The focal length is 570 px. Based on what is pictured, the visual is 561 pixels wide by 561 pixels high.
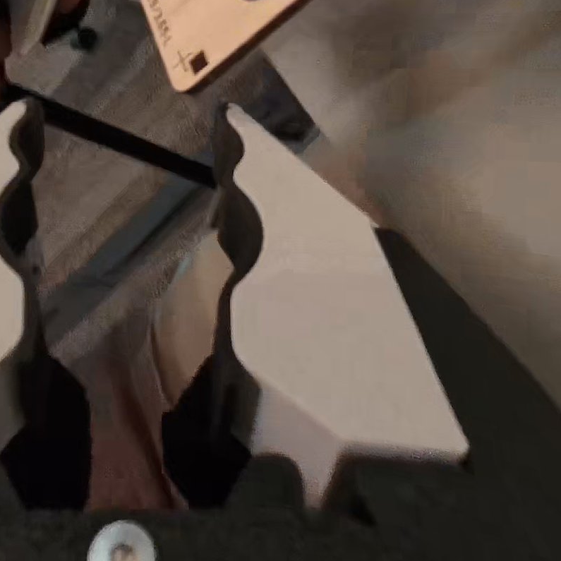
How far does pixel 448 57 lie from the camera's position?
145 millimetres

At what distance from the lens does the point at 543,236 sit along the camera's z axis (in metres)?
0.13

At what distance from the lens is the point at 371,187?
152 mm

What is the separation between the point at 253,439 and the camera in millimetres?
80

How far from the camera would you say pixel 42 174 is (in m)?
1.37

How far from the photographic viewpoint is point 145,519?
0.185ft

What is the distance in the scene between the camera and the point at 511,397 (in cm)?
8.0
